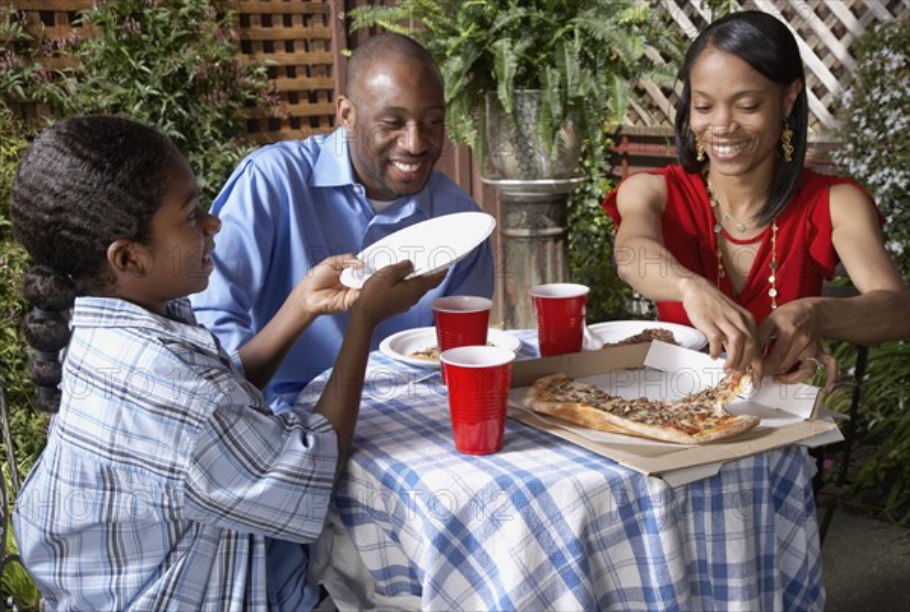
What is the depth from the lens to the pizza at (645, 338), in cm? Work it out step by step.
Edges: (602, 346), (678, 342)
True size across the view ≈ 15.0 cm
Size in the image = √((678 - 602)² + (346 - 342)²) = 76 px
Focal length ≈ 940 px
Distance = focal length × true size / size in the image = 940 × 15.0 / 76 = 185.5 cm
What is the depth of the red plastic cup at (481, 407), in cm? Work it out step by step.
Edges: (476, 345), (476, 455)
True size across the view ≈ 15.9 cm
Size in the image = 455 - 345 = 110 px
Distance = focal length × true size / size in the image = 940 × 15.9 / 110 = 135.9 cm
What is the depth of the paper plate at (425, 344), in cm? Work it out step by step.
Edges: (379, 347), (520, 347)
True size across the view ≈ 29.6 cm
Size in the image = 520 - 379 = 141 px
Distance = focal length × true size / size in the image = 940 × 29.6 / 141 = 197.3 cm
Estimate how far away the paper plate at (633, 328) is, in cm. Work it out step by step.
Edges: (584, 334), (703, 335)
True size across the view ≈ 24.6 cm
Size in the image = √((703 - 584)² + (335 - 334)²) = 119 px
Distance = focal length × true size / size in the image = 940 × 24.6 / 119 = 194.3 cm
